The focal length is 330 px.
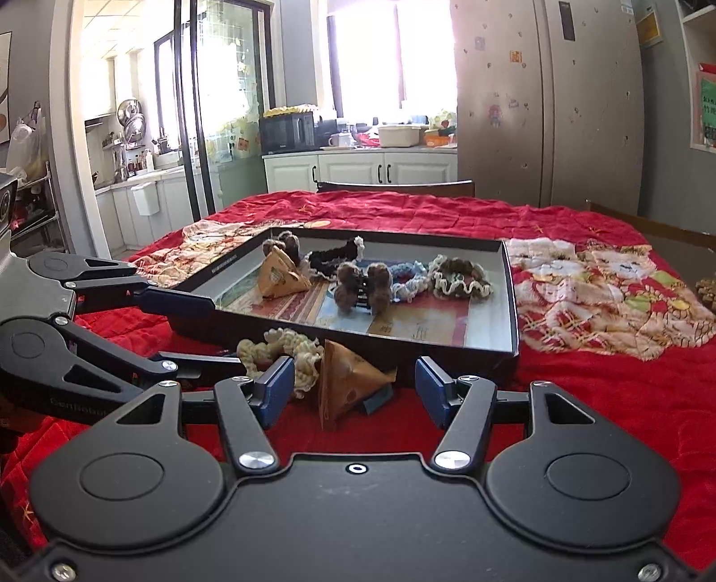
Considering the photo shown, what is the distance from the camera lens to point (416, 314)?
0.990ft

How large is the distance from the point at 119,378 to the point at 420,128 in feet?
6.85

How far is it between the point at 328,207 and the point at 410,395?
1.717 feet

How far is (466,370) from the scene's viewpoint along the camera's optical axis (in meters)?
0.20

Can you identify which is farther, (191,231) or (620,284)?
(191,231)

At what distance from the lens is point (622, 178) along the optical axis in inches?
42.19

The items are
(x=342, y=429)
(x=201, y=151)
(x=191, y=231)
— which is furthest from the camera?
(x=201, y=151)

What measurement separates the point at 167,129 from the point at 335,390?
3.96 m

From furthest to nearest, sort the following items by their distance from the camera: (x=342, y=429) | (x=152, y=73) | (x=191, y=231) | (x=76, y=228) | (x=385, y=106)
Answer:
(x=152, y=73) > (x=385, y=106) > (x=76, y=228) > (x=191, y=231) > (x=342, y=429)

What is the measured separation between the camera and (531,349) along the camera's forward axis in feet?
0.80

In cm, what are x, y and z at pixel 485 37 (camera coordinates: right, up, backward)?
(55.6, 105.0, -106.8)

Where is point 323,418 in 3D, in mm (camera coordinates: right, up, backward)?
(-20, -84, -194)

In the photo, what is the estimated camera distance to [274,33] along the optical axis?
2020 millimetres

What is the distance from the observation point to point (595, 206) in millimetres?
622

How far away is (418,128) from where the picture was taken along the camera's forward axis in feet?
6.14

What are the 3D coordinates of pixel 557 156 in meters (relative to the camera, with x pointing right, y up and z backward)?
(0.868, 0.543, -1.178)

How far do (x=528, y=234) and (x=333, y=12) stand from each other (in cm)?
249.9

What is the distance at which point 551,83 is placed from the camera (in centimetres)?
104.9

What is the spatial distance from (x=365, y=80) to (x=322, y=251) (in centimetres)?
224.4

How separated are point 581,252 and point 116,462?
0.53 metres

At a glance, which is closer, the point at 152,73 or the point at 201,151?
the point at 201,151

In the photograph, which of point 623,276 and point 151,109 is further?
point 151,109

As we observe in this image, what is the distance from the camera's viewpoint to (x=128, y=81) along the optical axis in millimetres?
2741
